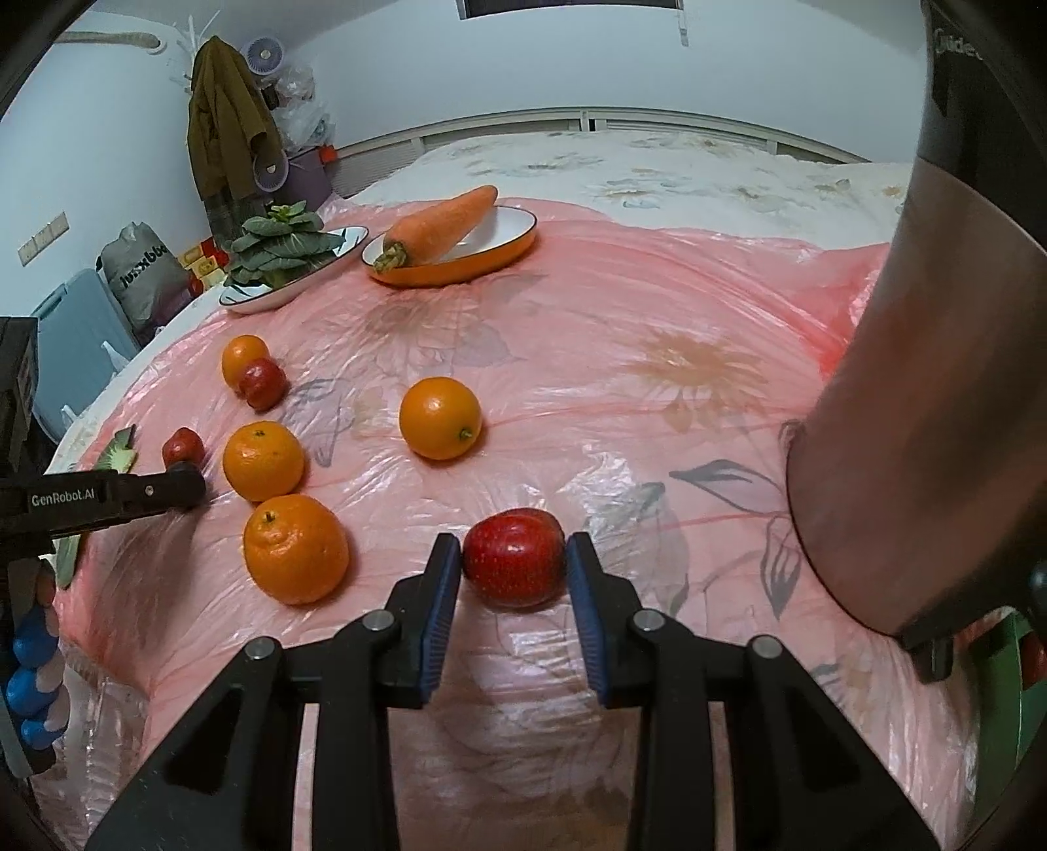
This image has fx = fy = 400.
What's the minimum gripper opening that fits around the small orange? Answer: Looks like 38 millimeters.
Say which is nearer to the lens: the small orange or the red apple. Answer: That would be the red apple.
